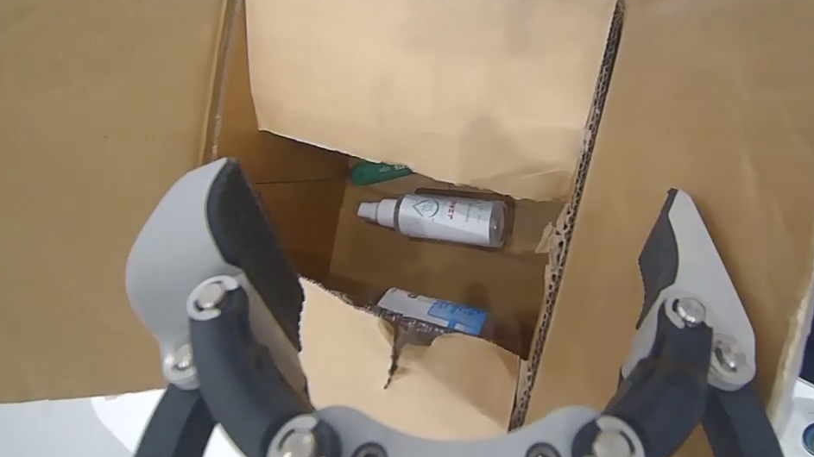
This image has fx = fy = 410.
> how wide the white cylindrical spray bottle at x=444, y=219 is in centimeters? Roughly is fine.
4
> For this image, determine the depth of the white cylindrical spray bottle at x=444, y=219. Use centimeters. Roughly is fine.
35
